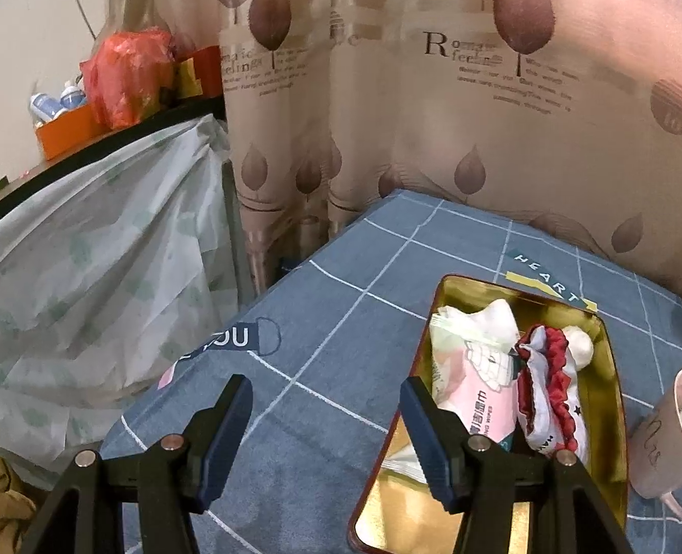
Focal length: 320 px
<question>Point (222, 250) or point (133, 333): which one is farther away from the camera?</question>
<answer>Point (222, 250)</answer>
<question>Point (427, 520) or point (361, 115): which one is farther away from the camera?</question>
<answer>Point (361, 115)</answer>
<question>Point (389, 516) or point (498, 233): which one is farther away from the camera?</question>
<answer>Point (498, 233)</answer>
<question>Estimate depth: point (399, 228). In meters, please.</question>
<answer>About 0.431 m</answer>
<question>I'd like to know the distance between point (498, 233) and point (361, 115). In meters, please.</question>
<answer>About 0.289 m</answer>
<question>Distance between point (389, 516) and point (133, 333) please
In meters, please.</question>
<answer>About 0.620 m</answer>
